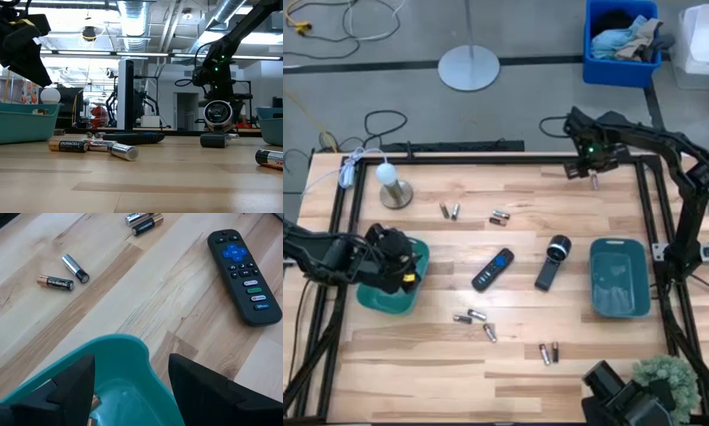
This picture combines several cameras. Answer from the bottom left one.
The axial distance from the jaws to the remote control at pixel column 243, row 277 is 14.9 centimetres.
The left-right offset of the remote control at pixel column 243, row 277 with respect to the end effector is 14.3 centimetres to the right.
